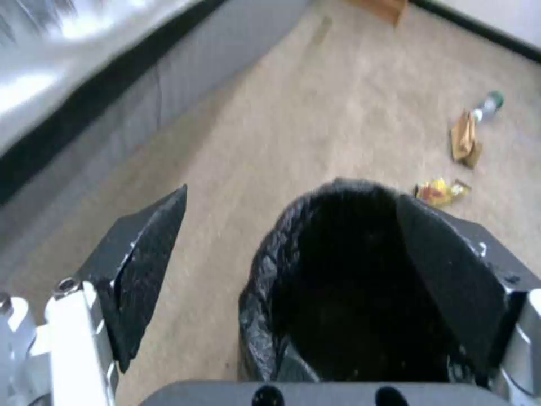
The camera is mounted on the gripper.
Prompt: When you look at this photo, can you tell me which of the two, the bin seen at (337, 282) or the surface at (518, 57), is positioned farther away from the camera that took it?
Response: The surface at (518, 57).

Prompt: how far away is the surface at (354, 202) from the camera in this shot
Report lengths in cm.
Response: About 31.8 centimetres.

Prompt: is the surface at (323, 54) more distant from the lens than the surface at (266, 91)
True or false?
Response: True.

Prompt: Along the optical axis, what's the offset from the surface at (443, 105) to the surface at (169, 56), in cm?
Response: About -42.8 centimetres.

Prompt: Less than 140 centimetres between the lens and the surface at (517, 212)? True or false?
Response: True.

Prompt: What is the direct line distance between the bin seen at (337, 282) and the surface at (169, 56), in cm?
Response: About 49.4 centimetres.

